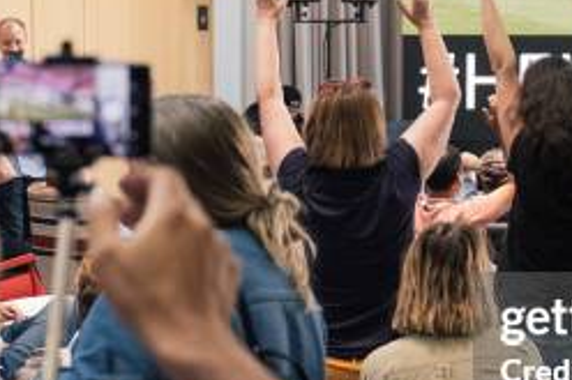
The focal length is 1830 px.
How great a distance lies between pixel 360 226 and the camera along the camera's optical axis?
14.5ft

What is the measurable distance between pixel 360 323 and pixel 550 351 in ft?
1.57

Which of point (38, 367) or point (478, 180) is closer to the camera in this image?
point (38, 367)

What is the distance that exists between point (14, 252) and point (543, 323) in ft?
10.7

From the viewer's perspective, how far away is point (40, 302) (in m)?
4.50

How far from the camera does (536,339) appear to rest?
4.46 meters

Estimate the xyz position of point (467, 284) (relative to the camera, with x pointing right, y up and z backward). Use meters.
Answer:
(0.39, -0.20, -3.96)

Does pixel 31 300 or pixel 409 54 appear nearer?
pixel 31 300

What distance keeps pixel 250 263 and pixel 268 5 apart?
184cm

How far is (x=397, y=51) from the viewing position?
12.5 m

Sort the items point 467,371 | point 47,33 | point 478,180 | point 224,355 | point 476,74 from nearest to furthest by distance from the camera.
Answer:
point 224,355
point 467,371
point 478,180
point 47,33
point 476,74

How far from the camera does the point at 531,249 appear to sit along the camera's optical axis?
4557mm

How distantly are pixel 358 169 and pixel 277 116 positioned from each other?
0.76 ft

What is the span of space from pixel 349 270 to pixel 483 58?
7.66m

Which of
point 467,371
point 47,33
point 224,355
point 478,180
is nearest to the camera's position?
point 224,355

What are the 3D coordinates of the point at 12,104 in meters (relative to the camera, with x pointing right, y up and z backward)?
(-0.17, 0.05, -1.18)

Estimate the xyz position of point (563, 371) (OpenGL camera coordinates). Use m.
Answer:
(0.70, -0.46, -4.56)

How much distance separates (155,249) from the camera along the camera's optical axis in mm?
1058

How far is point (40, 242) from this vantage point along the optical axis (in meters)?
8.76

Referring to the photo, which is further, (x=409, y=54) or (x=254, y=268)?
(x=409, y=54)

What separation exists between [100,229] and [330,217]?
3343mm

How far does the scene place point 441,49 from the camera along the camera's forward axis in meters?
4.58

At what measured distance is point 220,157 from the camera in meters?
2.53
